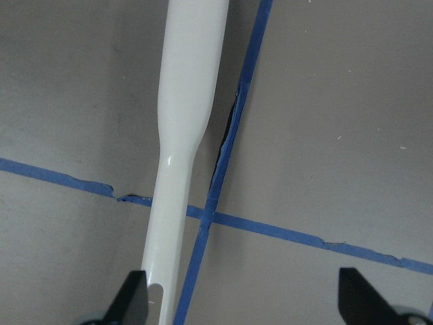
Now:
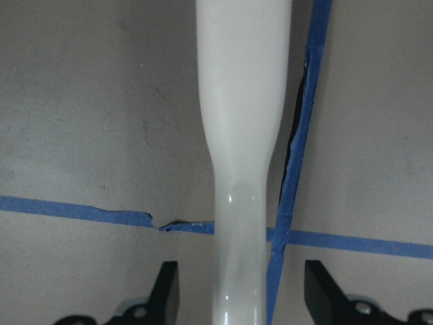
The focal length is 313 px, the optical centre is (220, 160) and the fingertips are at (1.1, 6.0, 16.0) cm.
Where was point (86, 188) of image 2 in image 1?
[66, 160]
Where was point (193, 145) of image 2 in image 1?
[152, 139]
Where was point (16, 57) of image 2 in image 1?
[33, 57]
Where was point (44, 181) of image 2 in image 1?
[35, 151]
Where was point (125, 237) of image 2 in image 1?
[89, 203]
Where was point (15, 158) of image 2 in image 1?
[15, 130]
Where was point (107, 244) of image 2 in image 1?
[74, 207]
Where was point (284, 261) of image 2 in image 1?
[208, 236]
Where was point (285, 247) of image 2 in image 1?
[210, 225]
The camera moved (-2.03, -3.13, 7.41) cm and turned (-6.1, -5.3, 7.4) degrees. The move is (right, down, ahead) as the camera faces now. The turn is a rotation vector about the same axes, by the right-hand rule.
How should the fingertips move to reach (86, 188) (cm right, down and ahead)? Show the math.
Match in image 1: (66, 160)
Lens distortion: small
Without the rotation = (66, 160) rotated by (6.1, 5.3, -7.4) degrees = (99, 145)
Shift in y = 145 - 188 = -43 px
Pixels from centre = 145 - 160 = -15 px
Depth = (focal length × move down - pixels from centre × move ahead) / shift = (313 × (-3.13) - (-15) × 7.41) / (-43) = (-979.69 - (-111.15)) / (-43) = -868.54 / (-43) = 20.2 cm
Right of the camera = (x - centre x) × depth / focal length = (86 - 220) × 20.2 / 313 = -8.6 cm
Down from the camera = (y - centre y) × depth / focal length = (188 - 160) × 20.2 / 313 = 1.8 cm
From the fingertips = (right, down, depth) - fingertips = (-8.6, 1.8, 20.2) - (1.1, 6.0, 16.0) = (-9.7, -4.2, 4.2) cm
Between the fingers? no
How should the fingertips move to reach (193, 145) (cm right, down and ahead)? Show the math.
Match in image 1: (152, 139)
Lens distortion: small
Without the rotation = (152, 139) rotated by (6.1, 5.3, -7.4) degrees = (177, 113)
Shift in y = 113 - 145 = -32 px
Pixels from centre = 113 - 160 = -47 px
Depth = (focal length × move down - pixels from centre × move ahead) / shift = (313 × (-3.13) - (-47) × 7.41) / (-32) = (-979.69 - (-348.27)) / (-32) = -631.42 / (-32) = 19.7 cm
Right of the camera = (x - centre x) × depth / focal length = (193 - 220) × 19.7 / 313 = -1.7 cm
Down from the camera = (y - centre y) × depth / focal length = (145 - 160) × 19.7 / 313 = -0.9 cm
From the fingertips = (right, down, depth) - fingertips = (-1.7, -0.9, 19.7) - (1.1, 6.0, 16.0) = (-2.8, -6.9, 3.7) cm
Between the fingers? no
